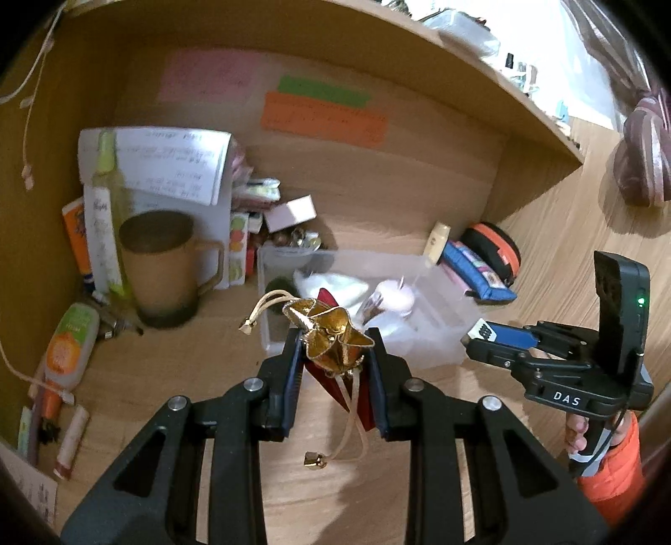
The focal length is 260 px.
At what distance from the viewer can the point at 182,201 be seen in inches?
10.02

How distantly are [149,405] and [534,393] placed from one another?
30.7 cm

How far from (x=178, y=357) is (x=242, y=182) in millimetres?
223

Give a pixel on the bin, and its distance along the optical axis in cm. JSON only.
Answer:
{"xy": [444, 335], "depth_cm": 24.8}

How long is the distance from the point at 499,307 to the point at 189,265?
21.86 inches

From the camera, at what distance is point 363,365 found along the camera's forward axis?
3.99 inches

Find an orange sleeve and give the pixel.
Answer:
[612,477]

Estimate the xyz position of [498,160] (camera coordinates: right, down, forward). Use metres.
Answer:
(0.386, -0.263, 0.479)

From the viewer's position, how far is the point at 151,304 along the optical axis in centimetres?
22.4

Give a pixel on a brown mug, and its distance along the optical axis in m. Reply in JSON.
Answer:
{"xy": [161, 268], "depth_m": 0.209}

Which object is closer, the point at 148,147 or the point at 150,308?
the point at 148,147

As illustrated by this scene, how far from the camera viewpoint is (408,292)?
353 millimetres

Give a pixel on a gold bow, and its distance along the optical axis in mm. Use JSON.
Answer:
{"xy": [331, 339], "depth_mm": 95}

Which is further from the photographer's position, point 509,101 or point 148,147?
point 509,101

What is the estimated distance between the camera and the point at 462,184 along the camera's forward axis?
0.50 metres

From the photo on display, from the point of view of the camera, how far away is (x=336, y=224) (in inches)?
18.58

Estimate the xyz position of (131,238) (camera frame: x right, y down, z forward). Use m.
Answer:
(-0.200, -0.032, 0.193)

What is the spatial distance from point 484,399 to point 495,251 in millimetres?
479

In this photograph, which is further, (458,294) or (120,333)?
(458,294)

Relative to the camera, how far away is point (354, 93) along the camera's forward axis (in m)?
0.34

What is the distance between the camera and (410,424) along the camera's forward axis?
0.06 m
